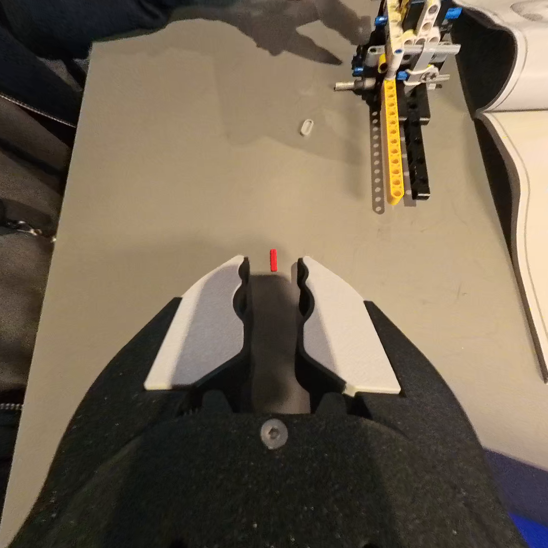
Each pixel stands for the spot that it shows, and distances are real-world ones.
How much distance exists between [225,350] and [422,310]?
0.428 feet

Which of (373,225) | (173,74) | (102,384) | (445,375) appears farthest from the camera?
(173,74)

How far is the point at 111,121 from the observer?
205 mm

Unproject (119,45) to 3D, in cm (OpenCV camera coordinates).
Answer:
(-15.6, -23.2, 23.3)

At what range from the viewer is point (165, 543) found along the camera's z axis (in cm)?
3.6

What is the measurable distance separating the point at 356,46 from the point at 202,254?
238 millimetres

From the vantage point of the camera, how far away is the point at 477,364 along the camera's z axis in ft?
0.440

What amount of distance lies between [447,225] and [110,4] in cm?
37.4

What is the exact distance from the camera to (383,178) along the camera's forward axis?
17.2 centimetres

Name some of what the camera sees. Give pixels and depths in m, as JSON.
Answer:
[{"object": "grey tabletop", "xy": [207, 148], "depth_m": 0.190}, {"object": "small red plastic pin", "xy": [273, 260], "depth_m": 0.156}]

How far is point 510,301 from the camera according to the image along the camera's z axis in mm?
142

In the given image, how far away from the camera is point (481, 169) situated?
0.553 ft

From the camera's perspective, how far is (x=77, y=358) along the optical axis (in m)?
0.149

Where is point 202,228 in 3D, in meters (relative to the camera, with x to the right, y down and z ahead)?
(-0.053, -0.033, 0.170)

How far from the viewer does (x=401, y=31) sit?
15.7 centimetres

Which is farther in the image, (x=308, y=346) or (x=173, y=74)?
(x=173, y=74)

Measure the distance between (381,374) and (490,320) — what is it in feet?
0.408

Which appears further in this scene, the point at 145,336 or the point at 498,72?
the point at 498,72
